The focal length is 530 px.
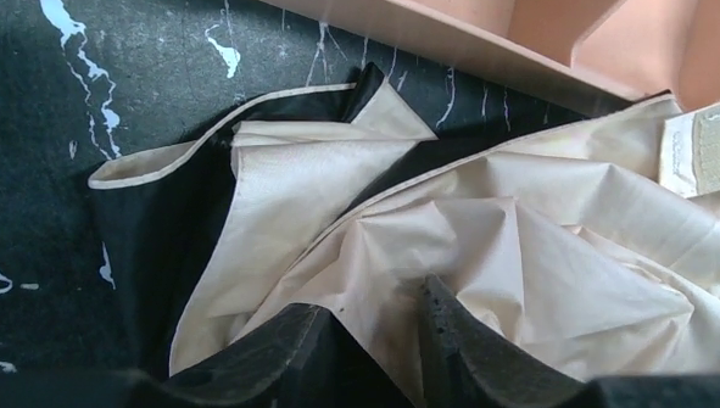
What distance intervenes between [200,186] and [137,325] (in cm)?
4.3

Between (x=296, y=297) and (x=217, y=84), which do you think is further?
(x=217, y=84)

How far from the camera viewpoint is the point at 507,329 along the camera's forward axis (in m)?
0.139

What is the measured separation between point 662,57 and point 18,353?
23.5cm

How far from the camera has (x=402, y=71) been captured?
17.6 cm

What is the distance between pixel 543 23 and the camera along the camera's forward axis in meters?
0.163

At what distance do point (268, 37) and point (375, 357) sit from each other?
0.094 meters

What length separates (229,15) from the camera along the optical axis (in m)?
0.148

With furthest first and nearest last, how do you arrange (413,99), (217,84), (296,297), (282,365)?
1. (413,99)
2. (217,84)
3. (296,297)
4. (282,365)

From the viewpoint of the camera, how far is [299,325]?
0.335ft

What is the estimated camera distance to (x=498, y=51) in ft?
0.490

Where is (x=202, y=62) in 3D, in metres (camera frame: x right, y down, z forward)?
(-0.043, -0.039, 0.147)

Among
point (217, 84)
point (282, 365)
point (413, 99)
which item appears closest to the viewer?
point (282, 365)

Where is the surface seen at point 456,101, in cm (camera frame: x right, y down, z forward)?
(3.5, -3.7, 18.8)

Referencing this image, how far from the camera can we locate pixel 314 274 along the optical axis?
140 mm

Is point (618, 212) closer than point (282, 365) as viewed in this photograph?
No

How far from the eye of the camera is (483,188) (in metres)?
0.154

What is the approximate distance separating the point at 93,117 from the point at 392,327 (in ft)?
0.307

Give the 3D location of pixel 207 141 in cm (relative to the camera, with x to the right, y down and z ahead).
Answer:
(-4.2, -1.7, 14.8)

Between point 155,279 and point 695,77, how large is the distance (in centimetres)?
20.6

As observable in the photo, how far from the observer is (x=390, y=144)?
0.524ft

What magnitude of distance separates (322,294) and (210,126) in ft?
0.197
